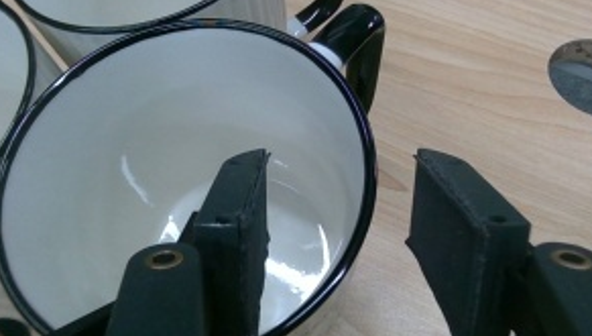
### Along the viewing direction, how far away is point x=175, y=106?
133 mm.

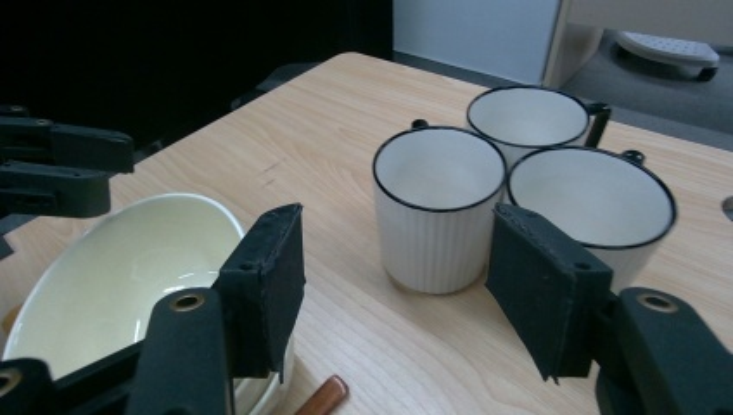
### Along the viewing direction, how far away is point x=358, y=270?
307 mm.

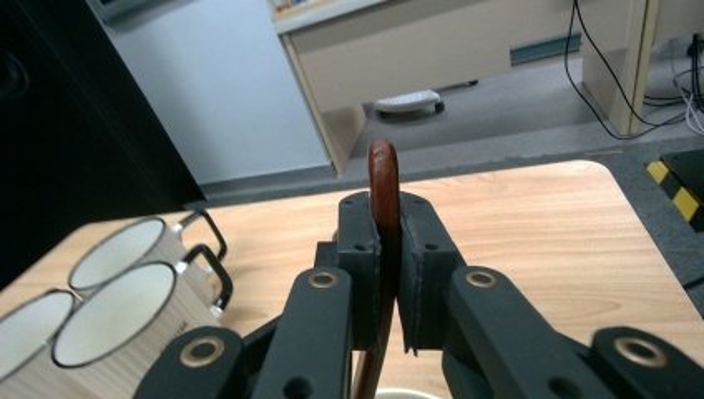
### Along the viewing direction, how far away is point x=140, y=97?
1365 mm.

